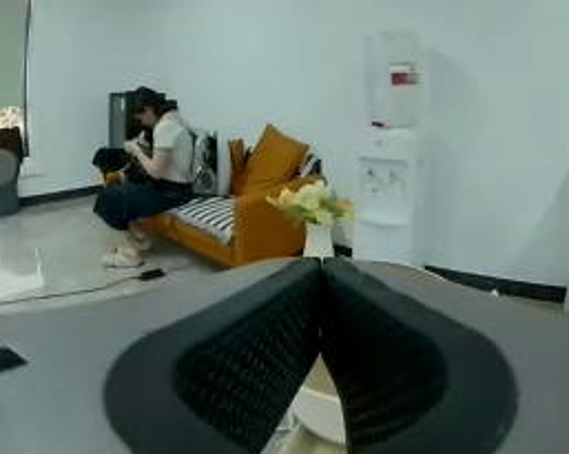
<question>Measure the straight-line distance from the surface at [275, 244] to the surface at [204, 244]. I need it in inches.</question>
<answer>14.9 in</answer>
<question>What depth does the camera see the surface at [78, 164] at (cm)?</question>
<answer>318.7 cm</answer>
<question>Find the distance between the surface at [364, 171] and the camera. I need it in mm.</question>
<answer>1527 mm</answer>
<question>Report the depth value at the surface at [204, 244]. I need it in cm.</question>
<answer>186.9 cm</answer>
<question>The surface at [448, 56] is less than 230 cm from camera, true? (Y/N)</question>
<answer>Y</answer>
